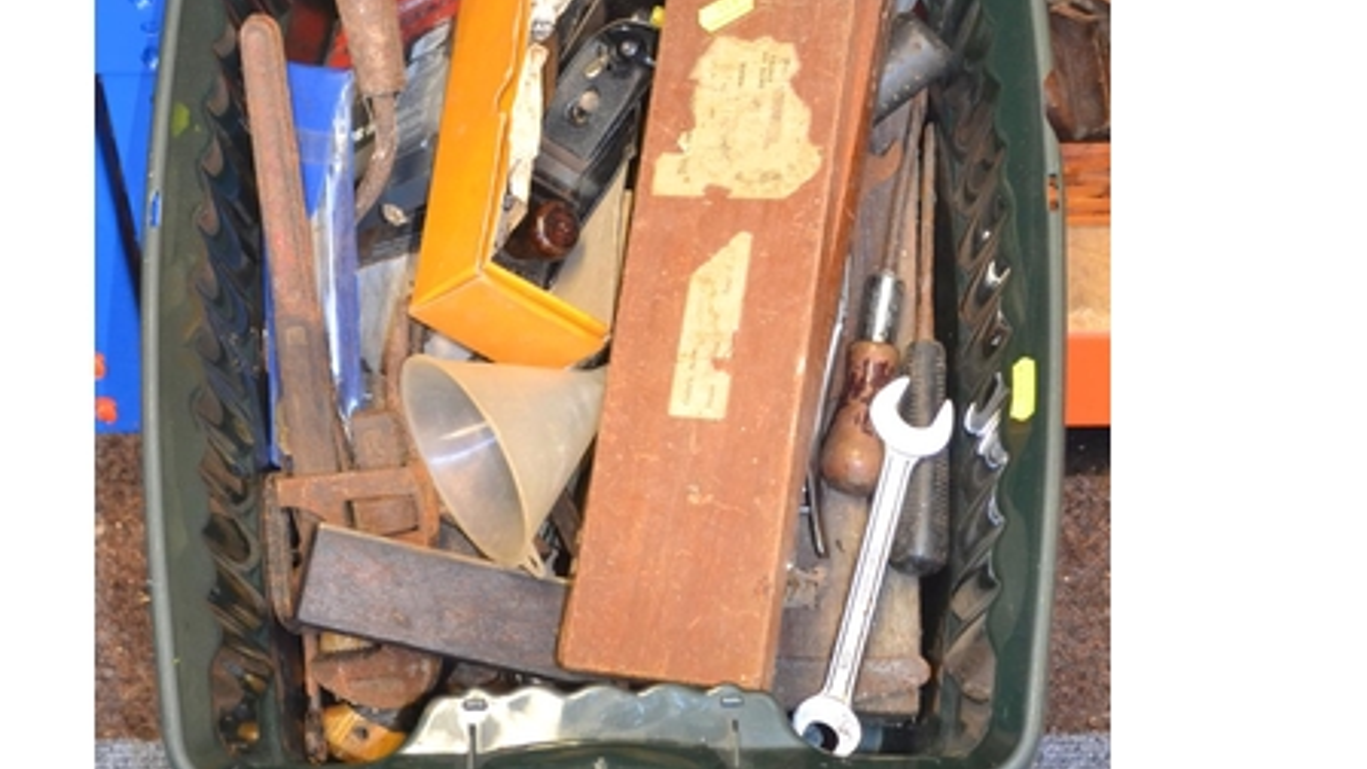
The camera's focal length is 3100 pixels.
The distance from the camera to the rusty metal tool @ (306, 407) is one hundred forty-four centimetres.
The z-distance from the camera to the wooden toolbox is one hundred forty-three centimetres.
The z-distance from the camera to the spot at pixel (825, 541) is one hundred forty-seven centimetres.
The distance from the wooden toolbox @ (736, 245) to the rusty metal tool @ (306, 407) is twenty-one centimetres.
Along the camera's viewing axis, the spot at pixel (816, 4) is one hundred forty-eight centimetres out.
